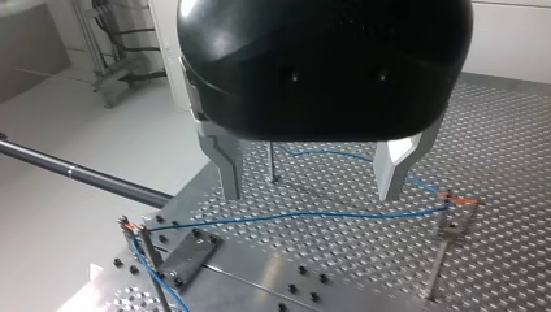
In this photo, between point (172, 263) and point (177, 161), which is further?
point (177, 161)

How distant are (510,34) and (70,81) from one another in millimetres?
2485

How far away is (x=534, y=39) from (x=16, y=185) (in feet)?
7.11

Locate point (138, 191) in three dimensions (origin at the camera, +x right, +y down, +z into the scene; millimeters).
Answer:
(-252, 48, 711)

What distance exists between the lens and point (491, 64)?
1299 mm

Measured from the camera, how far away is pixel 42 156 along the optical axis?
0.81 meters

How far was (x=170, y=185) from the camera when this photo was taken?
5.746 feet

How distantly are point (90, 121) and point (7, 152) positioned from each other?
4.755 ft

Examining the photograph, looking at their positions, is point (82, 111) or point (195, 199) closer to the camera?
point (195, 199)

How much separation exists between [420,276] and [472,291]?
0.203ft

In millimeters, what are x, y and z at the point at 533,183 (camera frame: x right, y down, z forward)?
(407, 31, 634)

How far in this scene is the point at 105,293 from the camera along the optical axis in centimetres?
51.7

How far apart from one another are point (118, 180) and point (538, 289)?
2.219 ft

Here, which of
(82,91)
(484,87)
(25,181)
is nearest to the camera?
(484,87)

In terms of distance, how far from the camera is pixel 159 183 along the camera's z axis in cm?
176.1

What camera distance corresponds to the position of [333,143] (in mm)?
746

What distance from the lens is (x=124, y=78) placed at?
91.88 inches

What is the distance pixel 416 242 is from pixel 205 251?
29.6cm

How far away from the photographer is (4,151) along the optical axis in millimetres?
841

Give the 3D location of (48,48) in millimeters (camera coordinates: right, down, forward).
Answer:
(-1516, -765, 2612)

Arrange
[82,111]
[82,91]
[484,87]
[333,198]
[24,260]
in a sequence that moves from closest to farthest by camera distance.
[333,198]
[484,87]
[24,260]
[82,111]
[82,91]

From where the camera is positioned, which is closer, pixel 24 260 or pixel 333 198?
pixel 333 198

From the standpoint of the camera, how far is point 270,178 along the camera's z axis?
0.67 m
